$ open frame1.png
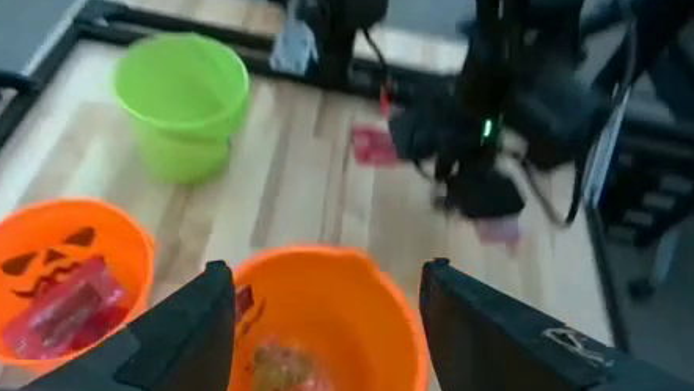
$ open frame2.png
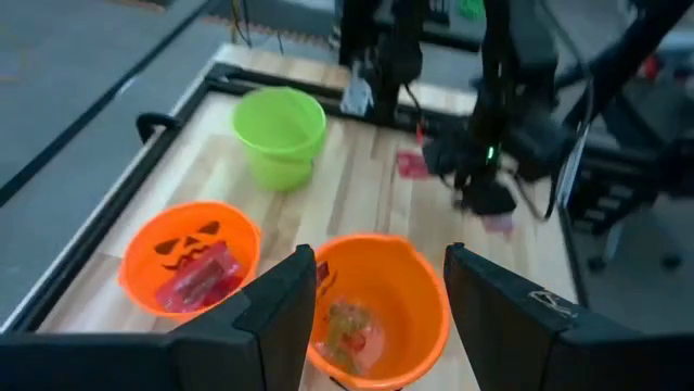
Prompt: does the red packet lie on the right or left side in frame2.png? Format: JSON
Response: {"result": "left"}

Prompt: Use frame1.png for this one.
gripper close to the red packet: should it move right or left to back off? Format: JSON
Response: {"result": "right"}

